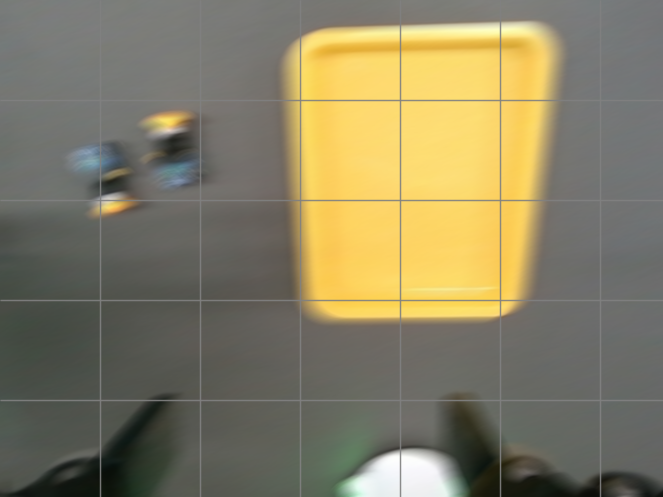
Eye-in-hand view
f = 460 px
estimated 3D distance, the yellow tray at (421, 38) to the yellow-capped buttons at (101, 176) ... 0.388 m
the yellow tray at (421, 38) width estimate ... 0.271 m
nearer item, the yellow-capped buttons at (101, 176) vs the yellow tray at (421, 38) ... the yellow tray
